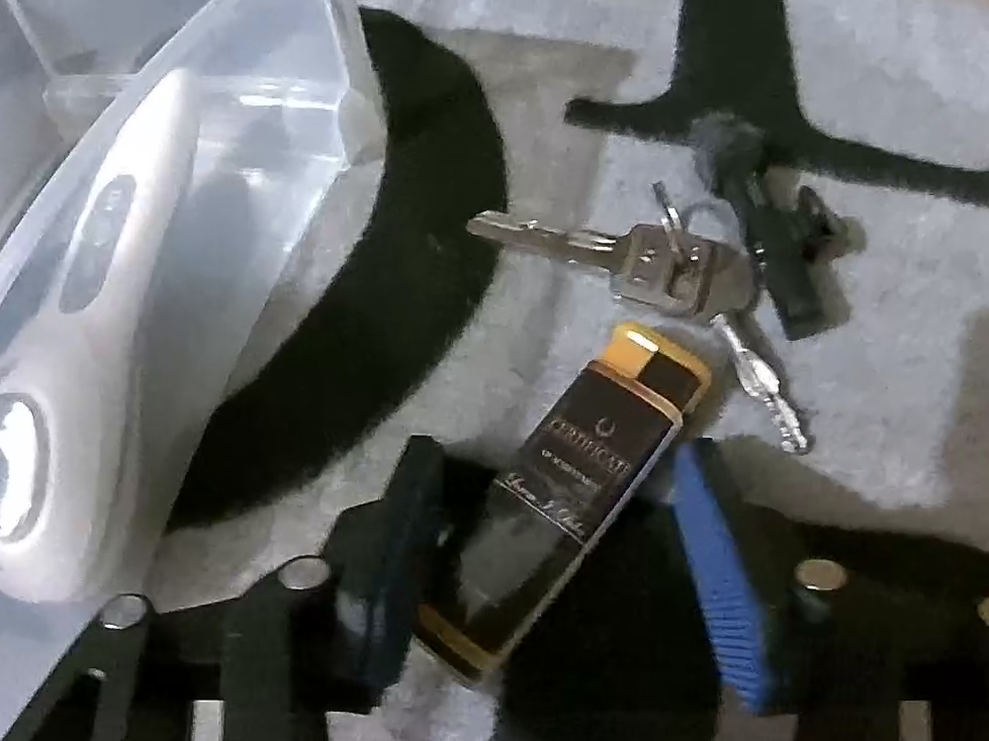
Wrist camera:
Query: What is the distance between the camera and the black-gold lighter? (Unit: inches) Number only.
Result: 5
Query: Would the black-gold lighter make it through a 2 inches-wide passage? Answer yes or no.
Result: yes
